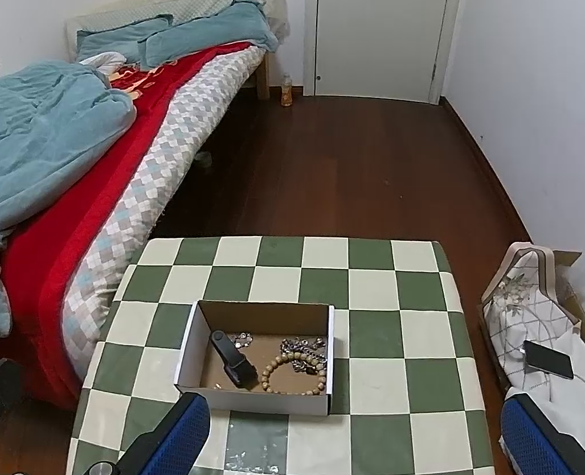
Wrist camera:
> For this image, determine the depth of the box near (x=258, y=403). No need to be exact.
Around 0.38 metres.
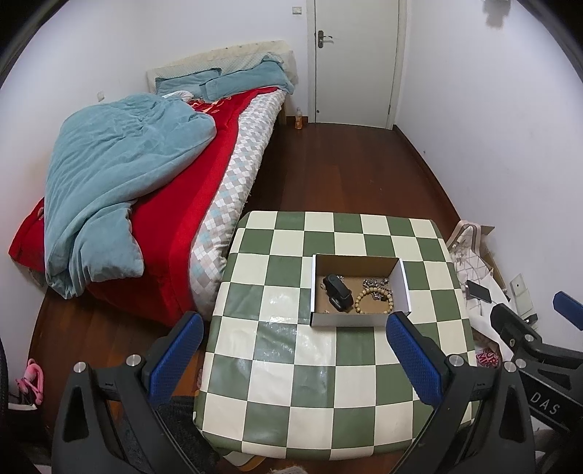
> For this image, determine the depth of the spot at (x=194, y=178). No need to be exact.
Around 0.66 metres.
